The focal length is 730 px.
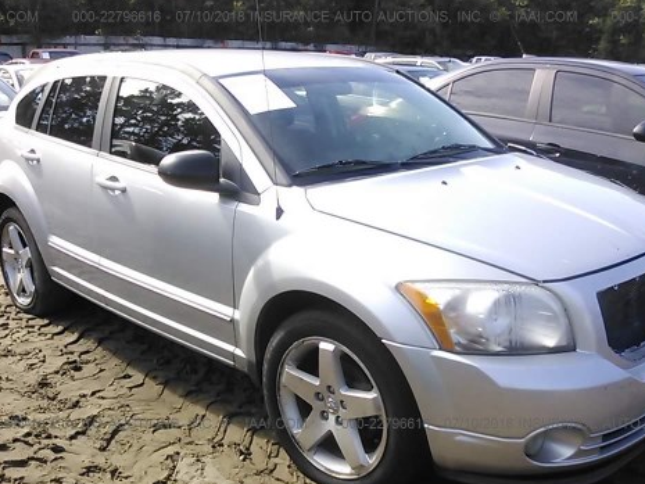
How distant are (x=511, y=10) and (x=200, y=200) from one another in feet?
182

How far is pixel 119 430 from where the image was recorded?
3.52 meters

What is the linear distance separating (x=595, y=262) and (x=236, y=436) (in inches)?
72.2

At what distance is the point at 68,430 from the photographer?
3.51 metres

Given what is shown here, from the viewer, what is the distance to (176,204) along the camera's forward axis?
3442mm

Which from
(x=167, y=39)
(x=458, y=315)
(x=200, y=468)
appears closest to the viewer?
(x=458, y=315)

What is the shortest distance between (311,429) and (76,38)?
36944 mm

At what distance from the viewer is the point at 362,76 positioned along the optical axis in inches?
158

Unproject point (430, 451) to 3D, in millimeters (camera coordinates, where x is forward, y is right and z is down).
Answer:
(2632, 396, 766)

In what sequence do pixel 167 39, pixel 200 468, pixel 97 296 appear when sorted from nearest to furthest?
1. pixel 200 468
2. pixel 97 296
3. pixel 167 39

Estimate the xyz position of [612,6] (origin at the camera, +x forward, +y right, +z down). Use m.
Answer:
(53.58, 21.34, -17.35)

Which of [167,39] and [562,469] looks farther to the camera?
[167,39]

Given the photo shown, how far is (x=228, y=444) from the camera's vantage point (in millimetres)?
3378

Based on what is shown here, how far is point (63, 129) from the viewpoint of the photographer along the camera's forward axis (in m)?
4.37

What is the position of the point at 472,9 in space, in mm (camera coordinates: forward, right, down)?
(53889, 11072, -17201)

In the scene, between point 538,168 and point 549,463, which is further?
point 538,168

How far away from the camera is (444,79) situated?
6798 millimetres

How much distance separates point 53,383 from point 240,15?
41236mm

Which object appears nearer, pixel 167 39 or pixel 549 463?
pixel 549 463

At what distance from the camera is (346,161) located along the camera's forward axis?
3.35 metres

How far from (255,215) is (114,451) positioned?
1296 millimetres

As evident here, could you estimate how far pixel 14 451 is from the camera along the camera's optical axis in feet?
10.9

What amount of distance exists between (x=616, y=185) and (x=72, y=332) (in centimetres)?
336
